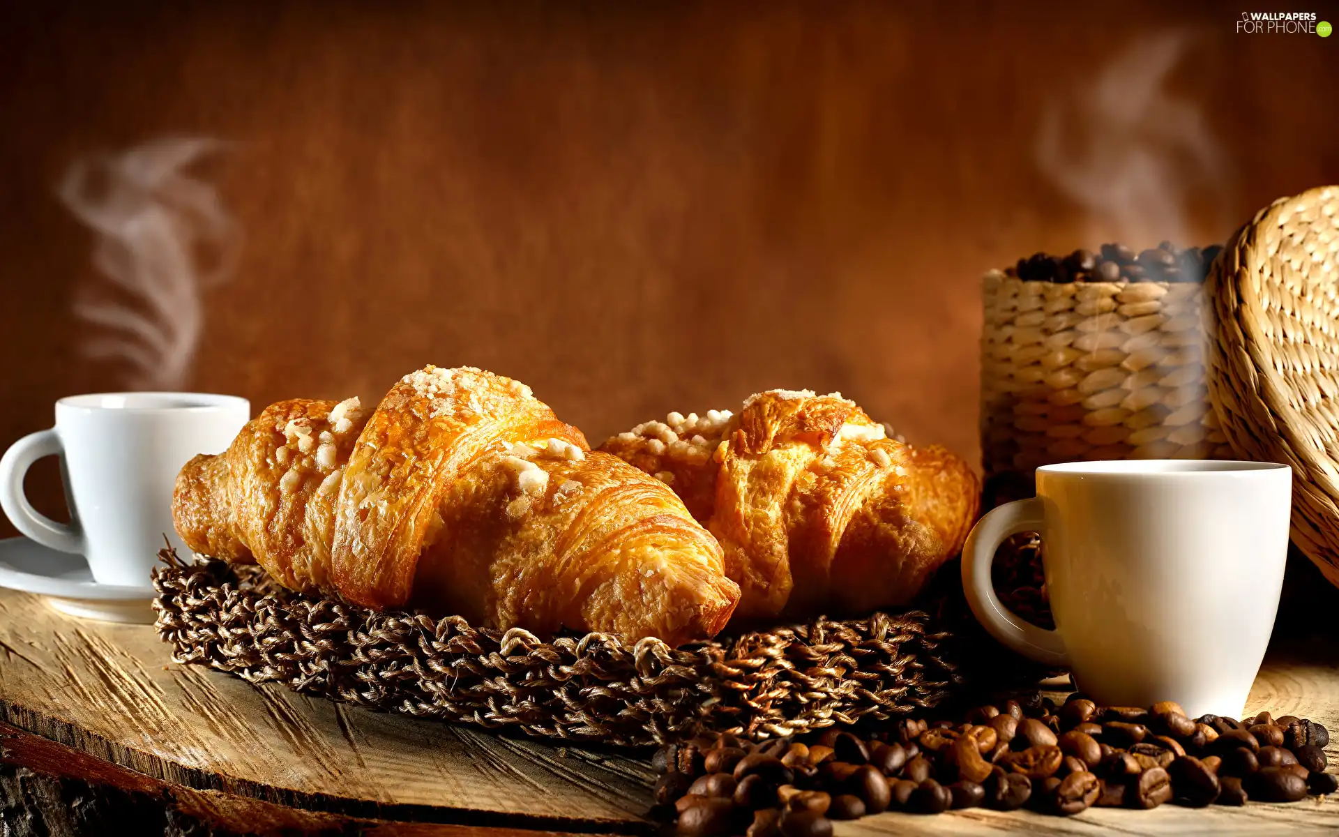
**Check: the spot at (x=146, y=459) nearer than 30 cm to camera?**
no

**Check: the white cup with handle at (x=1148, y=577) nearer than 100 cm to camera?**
yes

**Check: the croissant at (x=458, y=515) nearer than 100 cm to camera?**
yes

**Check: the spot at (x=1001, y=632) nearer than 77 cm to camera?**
yes

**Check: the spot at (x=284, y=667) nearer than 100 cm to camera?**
yes

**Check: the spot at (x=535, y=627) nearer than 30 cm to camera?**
no

